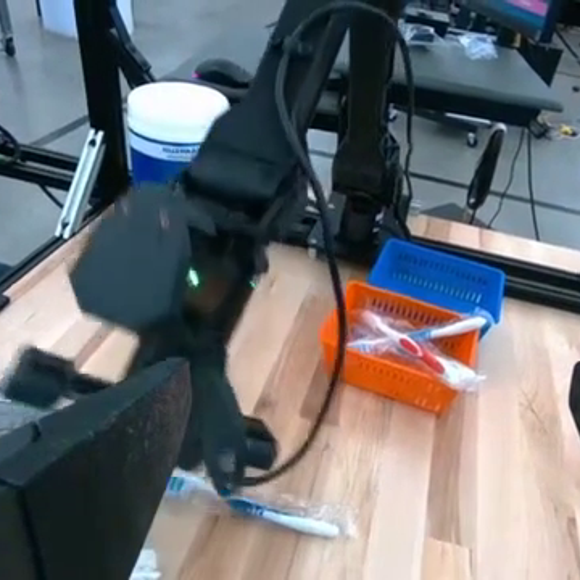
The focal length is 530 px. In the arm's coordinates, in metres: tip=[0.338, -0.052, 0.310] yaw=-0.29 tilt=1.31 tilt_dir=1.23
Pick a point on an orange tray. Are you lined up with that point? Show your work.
Orange tray: at (385, 379)
Spot straight below the gripper: below the image
Offset right in the image ≈ 0.088 m
Offset up in the image ≈ 0.295 m
Image right, in the arm's axes = (cos(yaw), sin(yaw)) = (cos(-0.29), sin(-0.29)) = (0.958, -0.286)
Image up, in the arm's axes = (-sin(yaw), cos(yaw)) = (0.286, 0.958)
Move = offset right · image right + offset up · image up = 0.088 · (0.958, -0.286) + 0.295 · (0.286, 0.958) = (0.169, 0.257) m
Goal = tip + move = (0.338, -0.052) + (0.169, 0.257) = (0.507, 0.205) m
Length of the move = √(0.169² + 0.257²) = 0.308 m
Lined up (within 0.02 m)? 0.308 ≥ 0.02, so no
